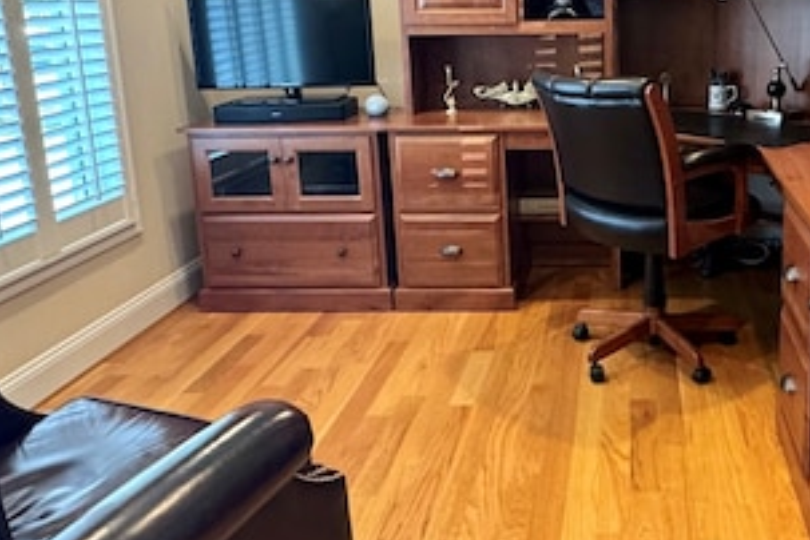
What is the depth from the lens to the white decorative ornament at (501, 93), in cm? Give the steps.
Edge pixels: (472, 93), (536, 93)
True size across the line of sight ~ 30.0 cm
Size in the image = 536 - 472 = 64 px
Focal length ~ 880 px
Distance from the camera = focal length * true size / size in the image = 880 * 30.0 / 64 = 412.5 cm
